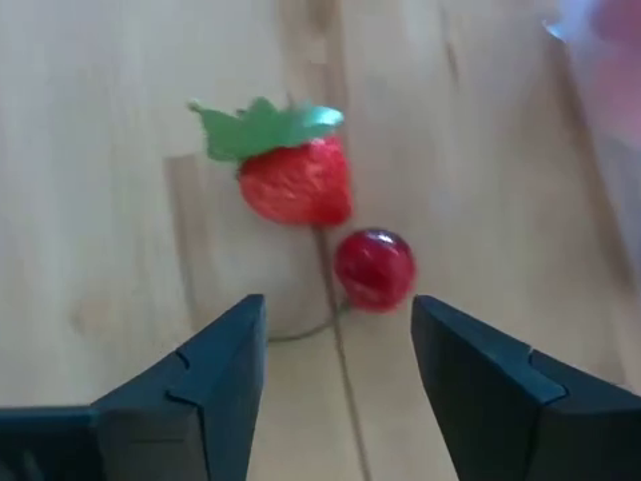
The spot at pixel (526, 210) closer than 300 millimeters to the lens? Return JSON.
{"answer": true}

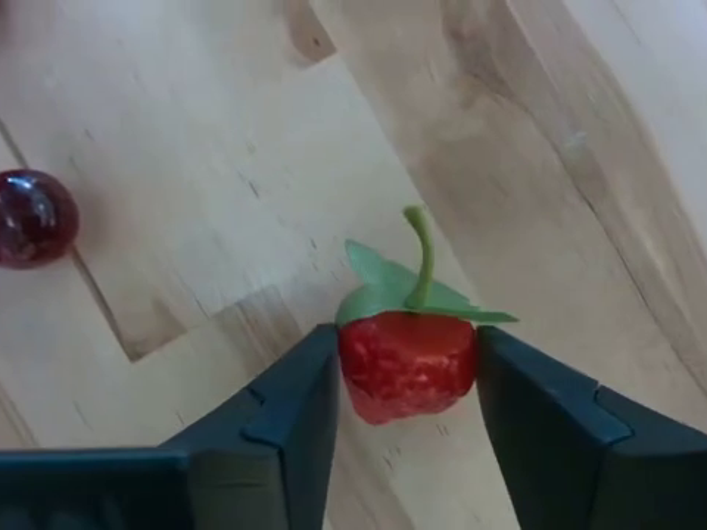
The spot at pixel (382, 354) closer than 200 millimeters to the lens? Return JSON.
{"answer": true}

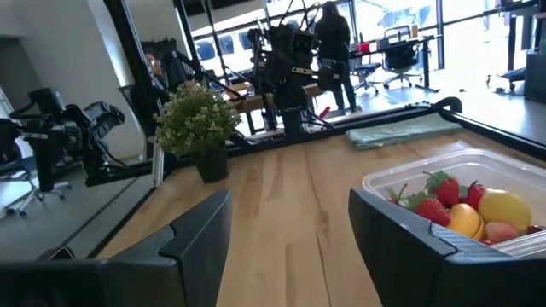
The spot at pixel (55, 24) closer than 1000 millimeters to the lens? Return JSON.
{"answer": false}

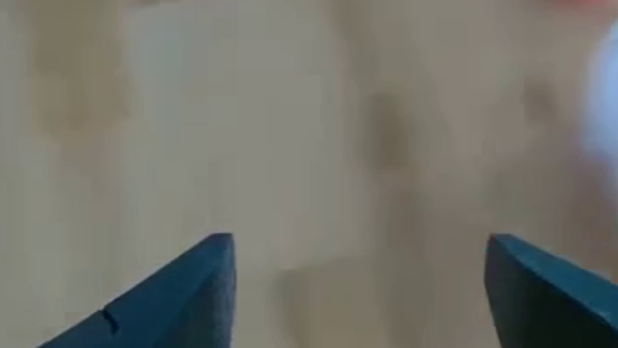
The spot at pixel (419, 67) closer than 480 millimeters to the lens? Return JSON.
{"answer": true}

